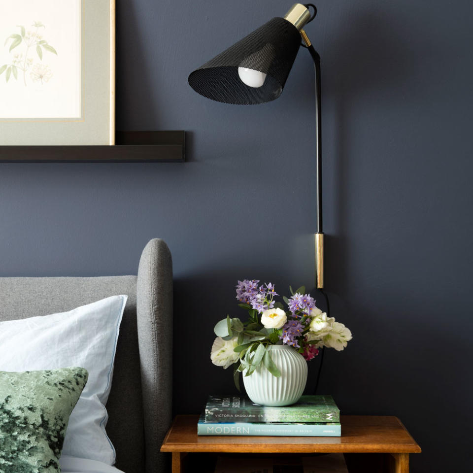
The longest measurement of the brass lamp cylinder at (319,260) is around 0.1 metres.
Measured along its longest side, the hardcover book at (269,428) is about 0.3 metres.
